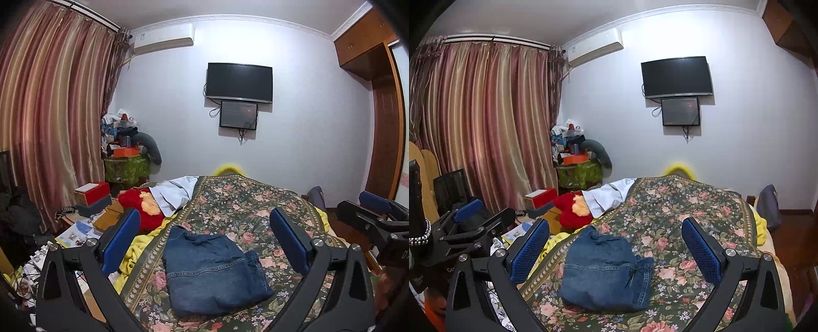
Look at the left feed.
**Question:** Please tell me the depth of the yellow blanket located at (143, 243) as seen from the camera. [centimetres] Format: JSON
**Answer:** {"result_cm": 45.6}

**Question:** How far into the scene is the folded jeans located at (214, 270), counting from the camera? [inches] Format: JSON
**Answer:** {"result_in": 13.5}

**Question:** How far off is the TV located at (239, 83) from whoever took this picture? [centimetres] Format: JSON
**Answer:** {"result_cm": 153.9}

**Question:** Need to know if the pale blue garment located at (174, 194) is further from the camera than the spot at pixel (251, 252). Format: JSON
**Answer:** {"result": true}

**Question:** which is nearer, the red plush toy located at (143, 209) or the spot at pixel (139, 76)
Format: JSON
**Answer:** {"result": "red plush toy located at (143, 209)"}

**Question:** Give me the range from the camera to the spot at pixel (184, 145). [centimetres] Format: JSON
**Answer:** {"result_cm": 186.9}

